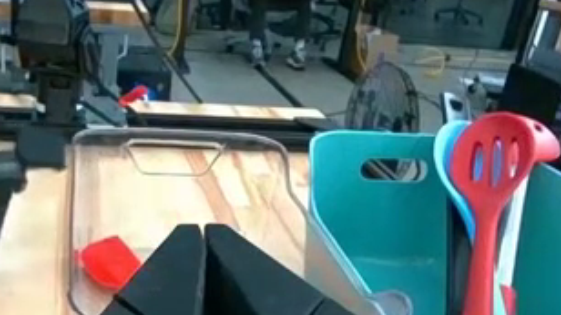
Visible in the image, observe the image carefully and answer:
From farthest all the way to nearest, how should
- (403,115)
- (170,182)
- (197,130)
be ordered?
(403,115), (197,130), (170,182)

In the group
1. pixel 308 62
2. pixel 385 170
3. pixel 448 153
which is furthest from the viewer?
pixel 308 62

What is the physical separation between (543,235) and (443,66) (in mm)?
4077

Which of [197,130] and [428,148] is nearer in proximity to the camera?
[428,148]

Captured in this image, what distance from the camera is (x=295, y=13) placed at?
4193 millimetres

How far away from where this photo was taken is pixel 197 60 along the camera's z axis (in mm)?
3947

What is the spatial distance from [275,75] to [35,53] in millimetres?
3296

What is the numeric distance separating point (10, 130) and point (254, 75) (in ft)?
10.513

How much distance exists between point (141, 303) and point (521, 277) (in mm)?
492

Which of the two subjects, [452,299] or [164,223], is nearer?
[452,299]

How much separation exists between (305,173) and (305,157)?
0.050 metres

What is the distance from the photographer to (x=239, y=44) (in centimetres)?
420.1

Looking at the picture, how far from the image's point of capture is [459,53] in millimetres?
4657

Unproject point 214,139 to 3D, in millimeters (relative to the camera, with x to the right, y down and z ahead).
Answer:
(-86, -23, 751)

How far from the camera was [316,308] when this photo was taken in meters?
0.074

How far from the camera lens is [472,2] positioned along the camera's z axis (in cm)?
465.4

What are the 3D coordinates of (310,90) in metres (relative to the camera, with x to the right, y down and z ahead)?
(0.164, -0.408, 3.689)

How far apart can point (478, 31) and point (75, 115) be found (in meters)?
4.452

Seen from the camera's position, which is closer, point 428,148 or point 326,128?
point 428,148

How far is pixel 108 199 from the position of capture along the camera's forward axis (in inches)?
22.56

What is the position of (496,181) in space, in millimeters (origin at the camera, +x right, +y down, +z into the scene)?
(146, 16, 449)

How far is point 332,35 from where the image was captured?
4307 mm

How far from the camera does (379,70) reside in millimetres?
2619
